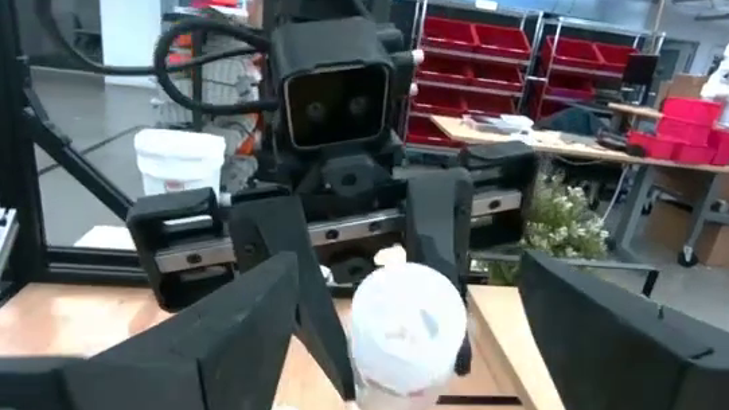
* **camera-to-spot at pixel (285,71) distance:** 0.17 metres
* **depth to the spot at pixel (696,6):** 4.43 metres
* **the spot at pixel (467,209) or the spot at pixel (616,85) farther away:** the spot at pixel (616,85)
